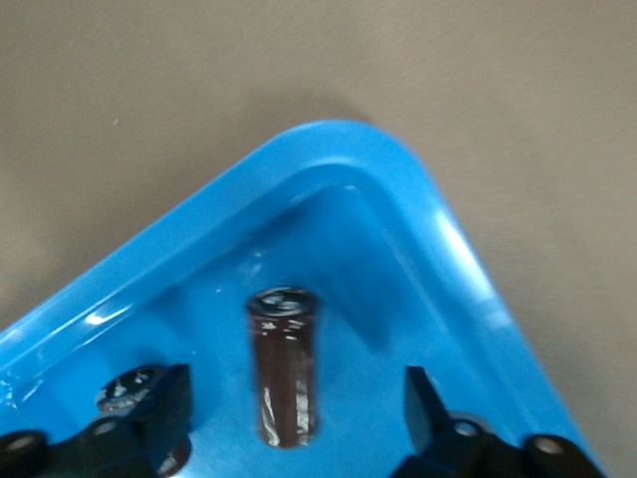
Question: How long would a straight line from pixel 150,27 to pixel 167,181 be? (Unit: centimeters)
Answer: approx 6 centimeters

Question: depth from camera for the dark electrolytic capacitor located at 286,363
(Unit: centimeters)
Answer: I'd say 15 centimeters.

Question: the depth at pixel 169,281? (Unit: centimeters)
Answer: I'd estimate 17 centimeters.

